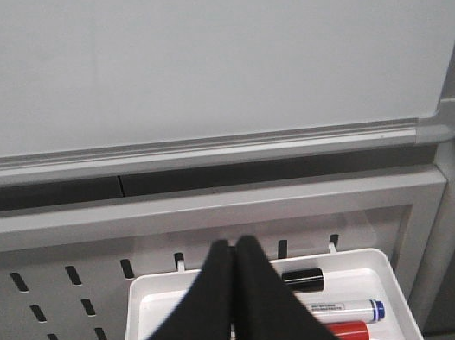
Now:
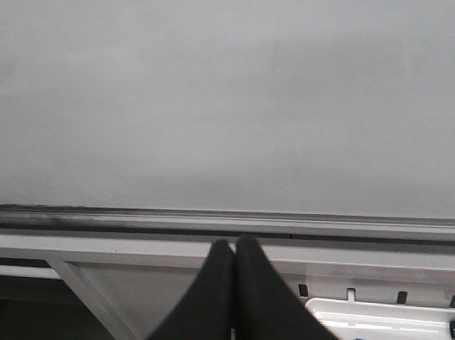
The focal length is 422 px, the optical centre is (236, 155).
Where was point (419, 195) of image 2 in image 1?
[218, 105]
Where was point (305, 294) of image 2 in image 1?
[130, 274]
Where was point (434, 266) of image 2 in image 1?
[251, 200]
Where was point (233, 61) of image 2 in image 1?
out of view
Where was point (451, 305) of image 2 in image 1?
[279, 255]
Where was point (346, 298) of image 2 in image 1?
[175, 269]
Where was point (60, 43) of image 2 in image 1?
out of view
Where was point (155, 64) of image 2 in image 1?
out of view
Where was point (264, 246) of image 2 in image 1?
[69, 208]
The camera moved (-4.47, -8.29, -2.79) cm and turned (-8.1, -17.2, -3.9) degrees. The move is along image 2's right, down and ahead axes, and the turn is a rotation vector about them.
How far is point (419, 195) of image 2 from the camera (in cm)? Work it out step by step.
Match in image 1: (218, 105)
Lens distortion: small
Corrected for the turn = (218, 105) rotated by (8.1, 17.2, 3.9) degrees = (355, 43)
Shift in y = 43 - 195 = -152 px
Pixels from centre = 43 - 155 = -112 px
Depth = (focal length * move down - pixels from centre * move ahead) / shift = (422 * (-8.29) - (-112) * (-2.79)) / (-152) = (-3498.38 - 312.48) / (-152) = -3810.86 / (-152) = 25.1 cm
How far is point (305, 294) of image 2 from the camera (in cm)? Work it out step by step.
Match in image 1: (130, 274)
Lens distortion: small
Corrected for the turn = (130, 274) rotated by (8.1, 17.2, 3.9) degrees = (255, 206)
Shift in y = 206 - 294 = -88 px
Pixels from centre = 206 - 155 = 51 px
Depth = (focal length * move down - pixels from centre * move ahead) / shift = (422 * (-8.29) - 51 * (-2.79)) / (-88) = (-3498.38 - (-142.29)) / (-88) = -3356.09 / (-88) = 38.1 cm
